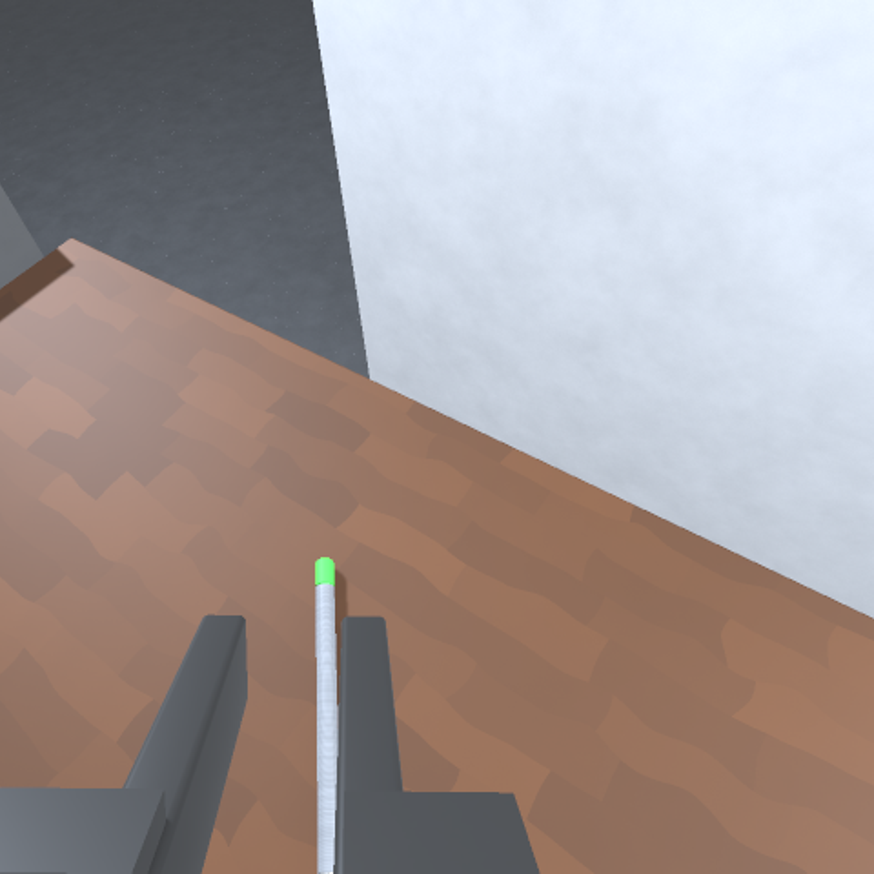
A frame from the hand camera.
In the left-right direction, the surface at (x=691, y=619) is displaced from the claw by 6.3in to the right.
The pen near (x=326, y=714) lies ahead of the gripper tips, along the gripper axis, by 5.6in.
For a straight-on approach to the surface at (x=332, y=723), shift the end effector 0.1in to the right and 4.4in down.
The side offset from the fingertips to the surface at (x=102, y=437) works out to 5.6in to the left.
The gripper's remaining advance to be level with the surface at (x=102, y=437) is 11.2in.
